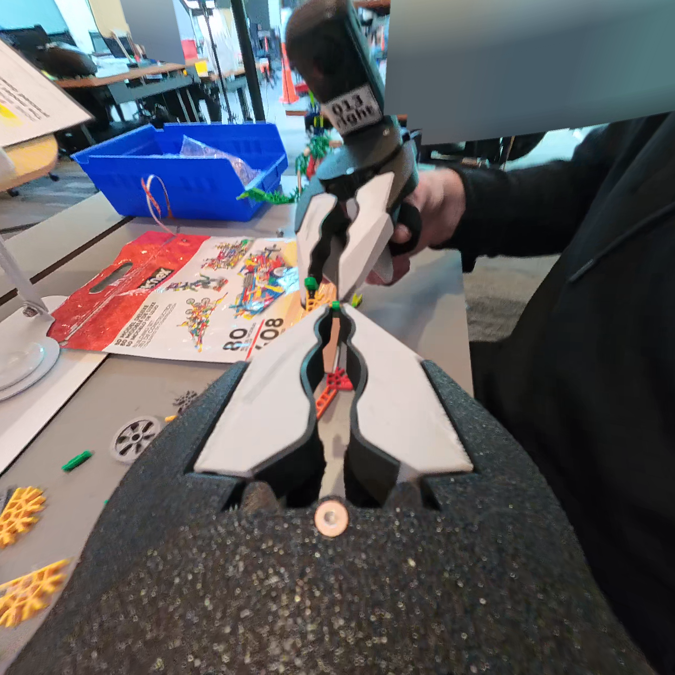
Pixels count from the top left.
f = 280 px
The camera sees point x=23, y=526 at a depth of 19.4 centimetres.
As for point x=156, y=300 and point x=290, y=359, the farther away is point x=156, y=300.
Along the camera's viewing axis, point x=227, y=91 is 262.8 centimetres out.
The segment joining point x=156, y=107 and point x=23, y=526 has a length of 349.9 centimetres.
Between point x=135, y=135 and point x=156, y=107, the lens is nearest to point x=135, y=135.
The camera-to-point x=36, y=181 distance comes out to 287.6 centimetres.
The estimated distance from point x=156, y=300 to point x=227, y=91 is 329.6 centimetres.
